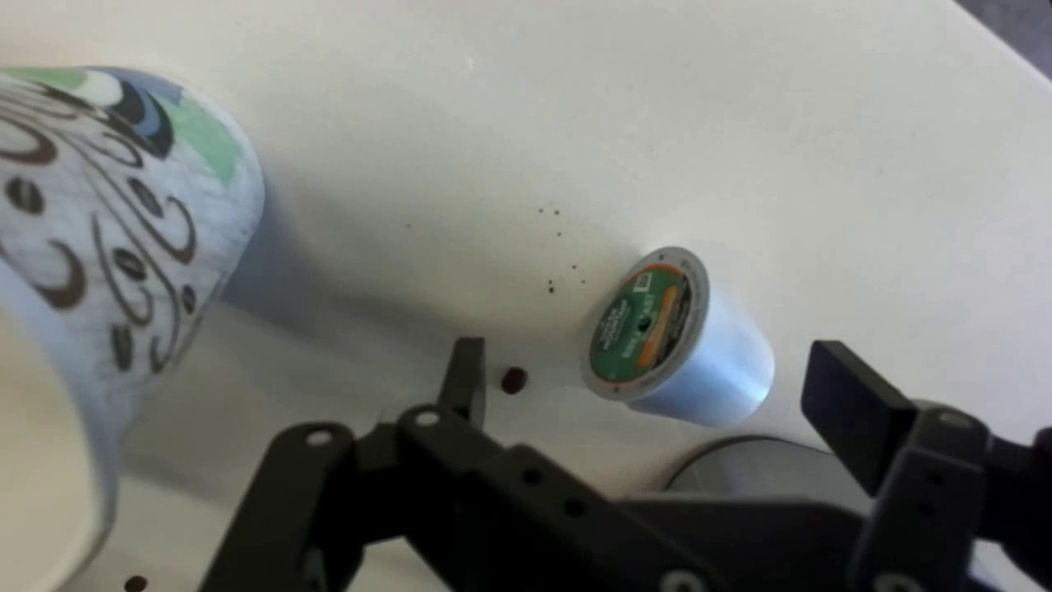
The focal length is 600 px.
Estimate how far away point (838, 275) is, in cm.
20.5
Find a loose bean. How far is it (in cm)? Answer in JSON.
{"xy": [514, 380], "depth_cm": 21.5}
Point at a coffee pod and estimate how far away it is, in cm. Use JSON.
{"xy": [685, 354], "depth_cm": 15.6}
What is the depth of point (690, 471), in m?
0.229
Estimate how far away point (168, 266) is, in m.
0.109
